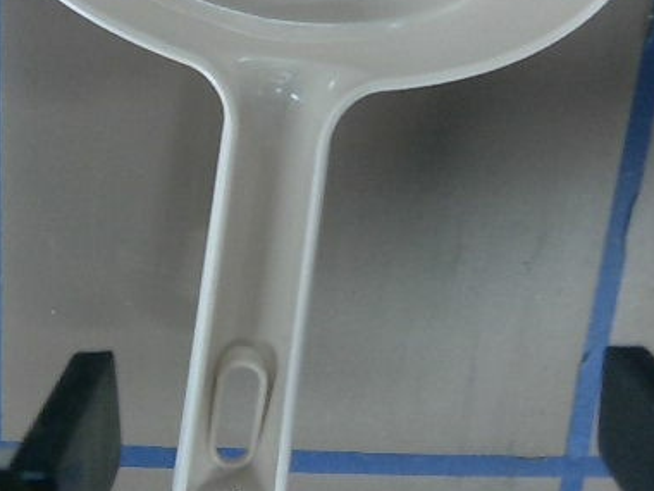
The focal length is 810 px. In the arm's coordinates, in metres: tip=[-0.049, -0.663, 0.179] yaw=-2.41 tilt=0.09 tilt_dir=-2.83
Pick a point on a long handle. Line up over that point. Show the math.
Long handle: at (283, 111)
Spot straight below the gripper: (305, 168)
Gap right in the picture: about -0.010 m
Gap up in the picture: about 0.031 m
Picture right, in the arm's axes = (cos(yaw), sin(yaw)) = (cos(-2.41), sin(-2.41)) = (-0.744, -0.668)
Picture up, in the arm's axes = (-sin(yaw), cos(yaw)) = (0.668, -0.744)
Move = gap right * picture right + gap up * picture up = -0.010 * (-0.744, -0.668) + 0.031 * (0.668, -0.744) = (0.028, -0.016) m
Goal = tip + move = (-0.049, -0.663) + (0.028, -0.016) = (-0.021, -0.679) m
Length of the move = sqrt(0.028^2 + (-0.016)^2) = 0.032 m
Lined up already (within 0.02 m)? 0.032 >= 0.02, so no
